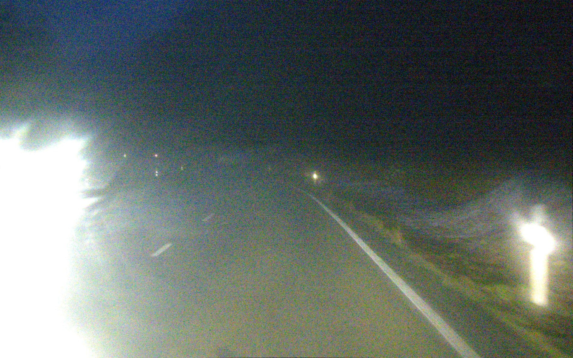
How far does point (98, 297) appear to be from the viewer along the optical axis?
39.0 feet

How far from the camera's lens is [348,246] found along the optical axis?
63.1 ft

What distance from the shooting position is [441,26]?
121ft

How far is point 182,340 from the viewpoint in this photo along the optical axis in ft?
29.3

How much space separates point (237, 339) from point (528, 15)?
23899 millimetres

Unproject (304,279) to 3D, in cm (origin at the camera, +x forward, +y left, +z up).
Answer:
(1362, -26, -138)

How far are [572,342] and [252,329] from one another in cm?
290

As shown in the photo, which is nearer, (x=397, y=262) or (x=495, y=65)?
(x=397, y=262)

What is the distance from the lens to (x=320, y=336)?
9311 millimetres

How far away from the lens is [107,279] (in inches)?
538

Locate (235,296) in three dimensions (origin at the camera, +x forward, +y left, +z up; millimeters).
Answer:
(11906, 579, -1406)

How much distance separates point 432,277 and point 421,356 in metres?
4.60

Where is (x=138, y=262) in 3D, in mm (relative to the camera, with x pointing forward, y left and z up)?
(15863, 2269, -1352)

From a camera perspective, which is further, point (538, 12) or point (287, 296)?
point (538, 12)

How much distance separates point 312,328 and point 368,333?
524 millimetres

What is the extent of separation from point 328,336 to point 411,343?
33.9 inches

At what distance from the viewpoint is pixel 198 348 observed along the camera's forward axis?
8.57 meters

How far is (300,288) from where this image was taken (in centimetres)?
1268

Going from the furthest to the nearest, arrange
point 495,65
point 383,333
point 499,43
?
point 495,65
point 499,43
point 383,333

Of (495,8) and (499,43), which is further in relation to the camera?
(499,43)

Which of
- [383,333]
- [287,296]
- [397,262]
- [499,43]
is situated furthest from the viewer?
[499,43]

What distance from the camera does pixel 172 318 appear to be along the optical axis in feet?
33.7

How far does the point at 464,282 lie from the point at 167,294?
3.47m
